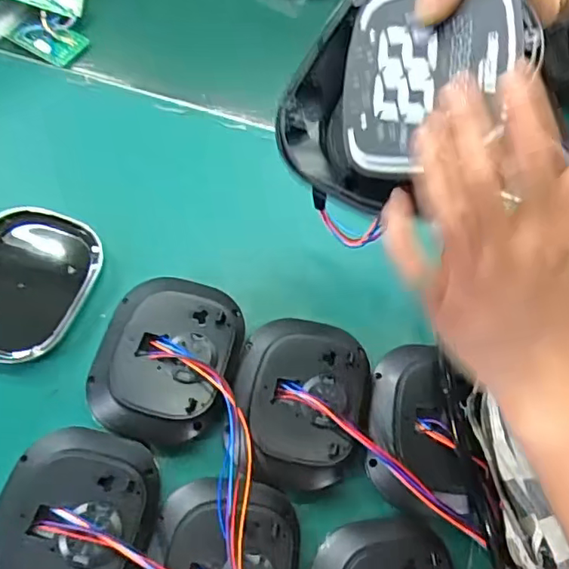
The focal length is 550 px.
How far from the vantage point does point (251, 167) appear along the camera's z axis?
672mm

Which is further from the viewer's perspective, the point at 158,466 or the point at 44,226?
the point at 44,226

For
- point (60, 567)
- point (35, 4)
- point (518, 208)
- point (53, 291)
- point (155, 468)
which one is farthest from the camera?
point (35, 4)

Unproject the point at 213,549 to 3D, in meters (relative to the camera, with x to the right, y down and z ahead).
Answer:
(-0.051, 0.197, 0.409)

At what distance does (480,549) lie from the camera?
1.413 ft

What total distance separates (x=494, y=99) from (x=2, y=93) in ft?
1.869

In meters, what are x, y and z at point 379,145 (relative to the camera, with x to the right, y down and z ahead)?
(0.050, -0.071, 0.277)

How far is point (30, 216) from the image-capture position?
541 mm

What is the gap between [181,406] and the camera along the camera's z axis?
44.7 centimetres

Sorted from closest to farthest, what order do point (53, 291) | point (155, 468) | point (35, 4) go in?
point (155, 468) < point (53, 291) < point (35, 4)

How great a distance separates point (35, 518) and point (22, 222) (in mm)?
264

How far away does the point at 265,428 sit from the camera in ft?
1.474

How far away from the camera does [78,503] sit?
424 millimetres

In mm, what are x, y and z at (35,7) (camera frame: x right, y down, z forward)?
(-277, -310, 645)

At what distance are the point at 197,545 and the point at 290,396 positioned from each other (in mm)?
131

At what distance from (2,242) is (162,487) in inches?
10.81

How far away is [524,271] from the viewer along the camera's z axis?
23.8 centimetres

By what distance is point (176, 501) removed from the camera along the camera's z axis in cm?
44.0

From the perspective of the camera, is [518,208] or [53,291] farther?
[53,291]

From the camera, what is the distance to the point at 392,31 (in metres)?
0.287

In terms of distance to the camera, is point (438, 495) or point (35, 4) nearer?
point (438, 495)

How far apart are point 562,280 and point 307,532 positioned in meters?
0.324

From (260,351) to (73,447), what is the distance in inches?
6.47
